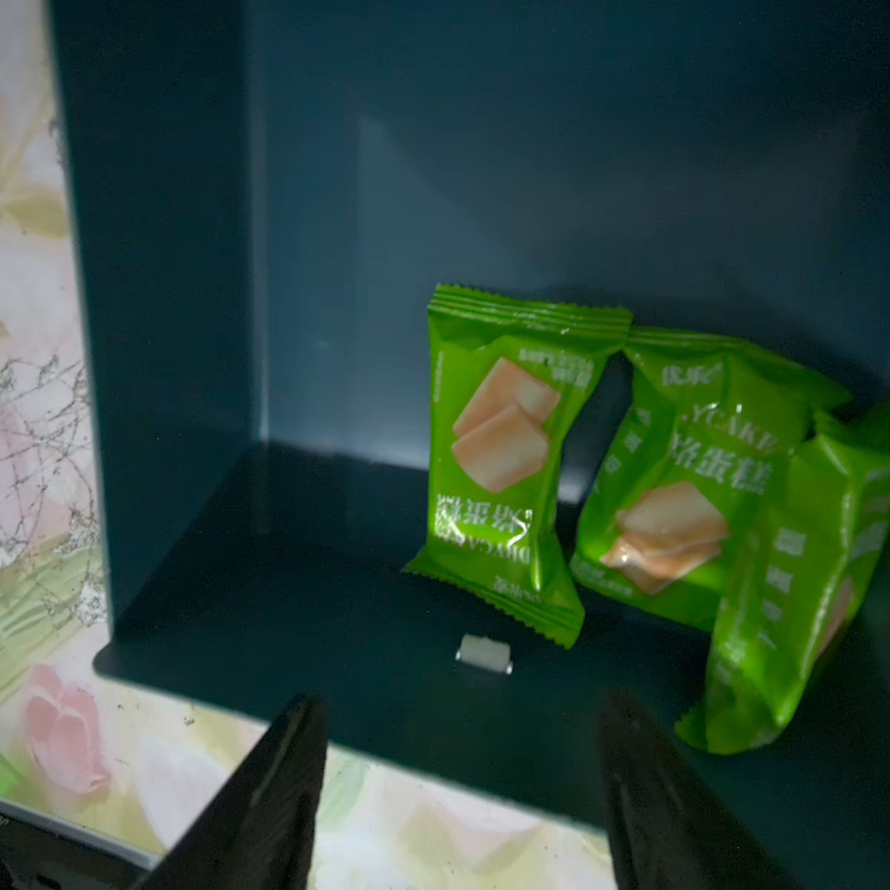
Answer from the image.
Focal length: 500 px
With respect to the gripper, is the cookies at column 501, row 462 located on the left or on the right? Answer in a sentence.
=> The lateral correction needed for the cookies at column 501, row 462 is to the right.
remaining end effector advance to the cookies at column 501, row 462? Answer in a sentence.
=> Along where the gripper points, the separation between its tips and the cookies at column 501, row 462 is 5.4 centimeters.
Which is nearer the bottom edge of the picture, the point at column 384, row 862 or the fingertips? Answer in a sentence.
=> The point at column 384, row 862 is nearer the bottom of the picture than the fingertips.
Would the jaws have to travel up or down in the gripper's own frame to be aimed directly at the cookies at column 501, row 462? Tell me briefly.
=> Go up.
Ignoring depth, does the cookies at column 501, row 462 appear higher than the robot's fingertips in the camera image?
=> Yes.
